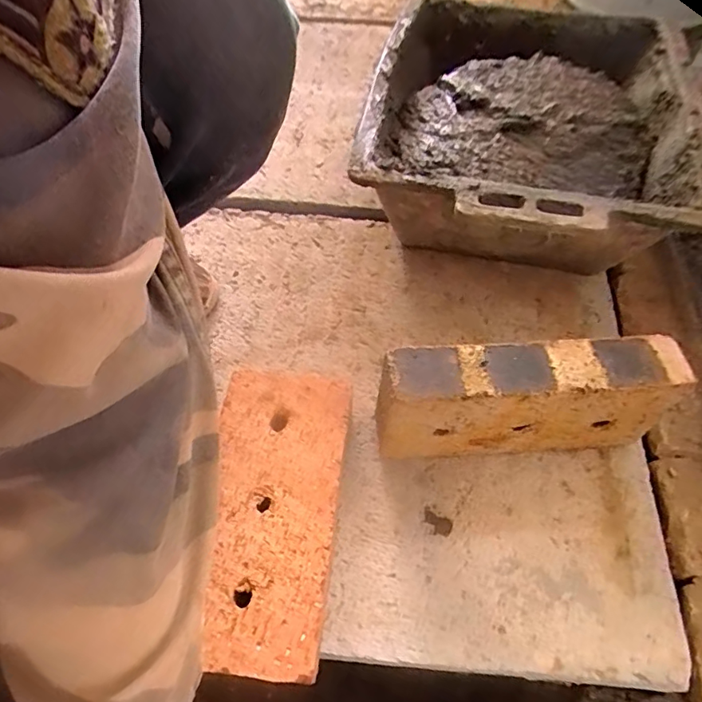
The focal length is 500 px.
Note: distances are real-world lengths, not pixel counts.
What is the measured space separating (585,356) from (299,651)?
0.992ft

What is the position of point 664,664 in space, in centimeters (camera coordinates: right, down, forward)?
(23.5, 23.6, 35.7)

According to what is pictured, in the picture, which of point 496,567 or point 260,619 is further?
point 496,567

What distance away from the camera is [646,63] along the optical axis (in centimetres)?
69.6

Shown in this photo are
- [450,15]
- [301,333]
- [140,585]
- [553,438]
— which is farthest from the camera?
[450,15]

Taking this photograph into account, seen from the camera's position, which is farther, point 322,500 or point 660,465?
point 660,465

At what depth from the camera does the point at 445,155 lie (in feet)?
1.903

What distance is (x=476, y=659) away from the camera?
1.175ft

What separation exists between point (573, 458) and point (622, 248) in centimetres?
23.5

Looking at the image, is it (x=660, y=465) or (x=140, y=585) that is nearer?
(x=140, y=585)

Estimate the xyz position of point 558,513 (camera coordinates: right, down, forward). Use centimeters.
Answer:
(18.2, 14.3, 42.6)

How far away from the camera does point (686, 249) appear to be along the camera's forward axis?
23.06 inches

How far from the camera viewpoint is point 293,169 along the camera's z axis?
700 millimetres

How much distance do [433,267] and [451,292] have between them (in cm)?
4.9

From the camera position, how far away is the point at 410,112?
643mm

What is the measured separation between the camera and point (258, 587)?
1.113 feet

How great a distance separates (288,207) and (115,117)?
0.521 meters

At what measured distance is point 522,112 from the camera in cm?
60.9

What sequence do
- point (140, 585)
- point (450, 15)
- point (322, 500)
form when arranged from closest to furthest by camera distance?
1. point (140, 585)
2. point (322, 500)
3. point (450, 15)

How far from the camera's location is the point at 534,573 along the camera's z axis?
39.4 cm

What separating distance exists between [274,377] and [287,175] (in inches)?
14.07

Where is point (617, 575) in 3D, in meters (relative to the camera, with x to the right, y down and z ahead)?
(0.218, 0.185, 0.396)

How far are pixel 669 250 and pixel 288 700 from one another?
0.874m
